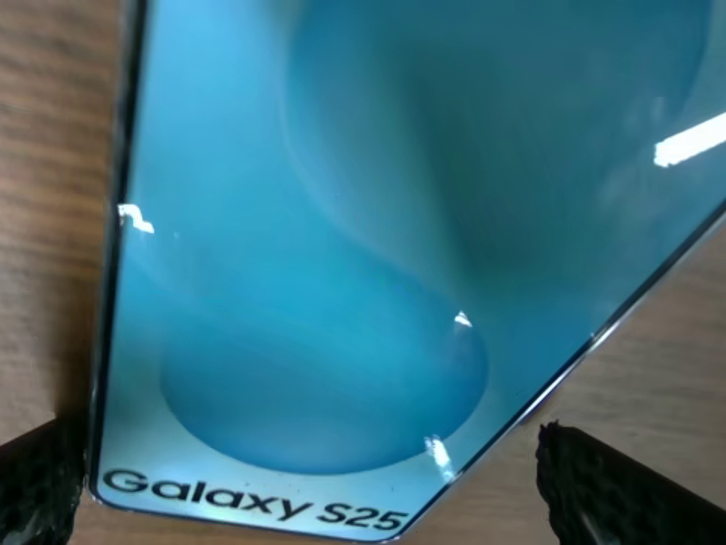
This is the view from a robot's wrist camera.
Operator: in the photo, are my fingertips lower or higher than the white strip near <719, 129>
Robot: Lower.
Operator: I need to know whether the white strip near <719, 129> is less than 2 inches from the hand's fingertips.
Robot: No.
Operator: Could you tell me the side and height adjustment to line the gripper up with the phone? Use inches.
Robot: Right by 0.6 inches / up by 2.2 inches.
